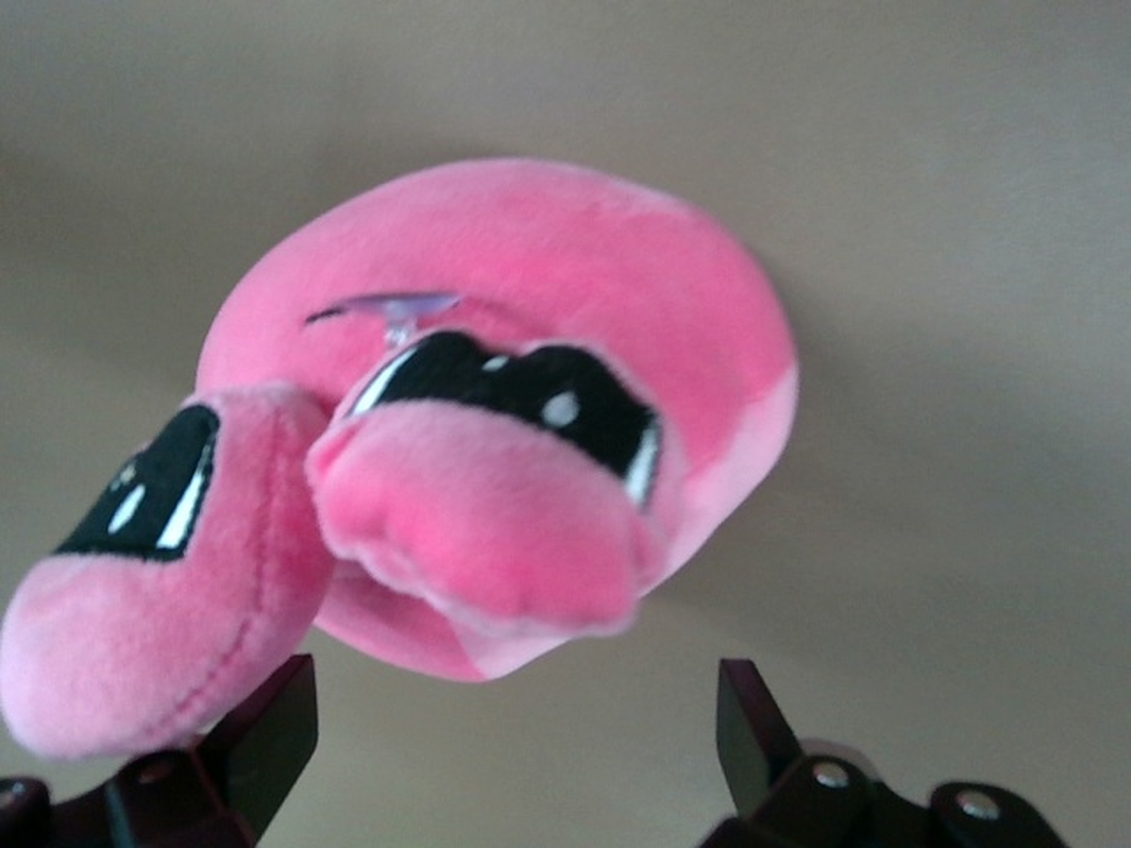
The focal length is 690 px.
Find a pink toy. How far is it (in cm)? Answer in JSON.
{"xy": [492, 393], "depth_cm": 12.3}
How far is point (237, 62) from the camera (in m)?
0.25
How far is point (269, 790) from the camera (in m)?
0.13
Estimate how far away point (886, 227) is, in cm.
24.4
